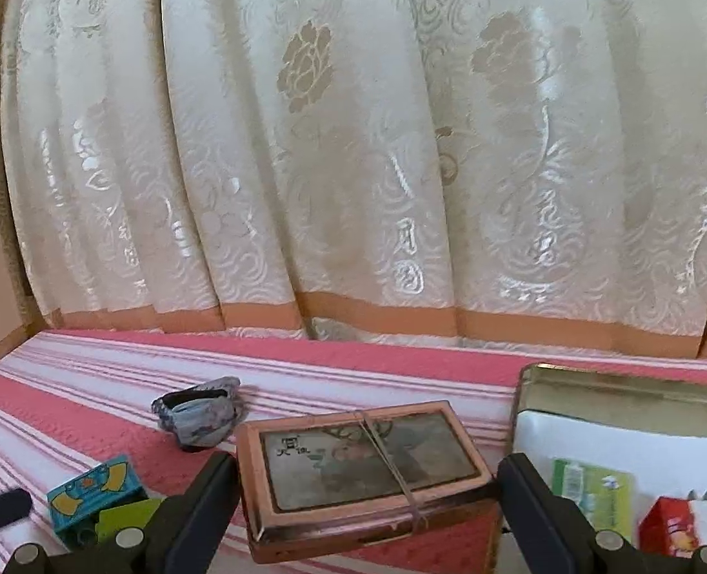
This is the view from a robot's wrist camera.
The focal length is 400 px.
Between the spot at pixel [139, 91] and the copper case near [362, 475], the greater distance from the camera belongs to the spot at pixel [139, 91].
Of the spot at pixel [67, 180] and the open gold tin near [678, 397], the one nearer the lens is the open gold tin near [678, 397].
When the spot at pixel [653, 390] and the spot at pixel [245, 260] are compared by distance to the camera, the closer is the spot at pixel [653, 390].
The z-distance from the camera to the spot at pixel [338, 256] is 38 cm.
From the lens, the spot at pixel [470, 236] is about 33 cm away.
The distance between the lens and the spot at pixel [79, 524] is 15 cm.
The direct distance between the copper case near [362, 475] and the open gold tin near [678, 397] works out to 24 cm.
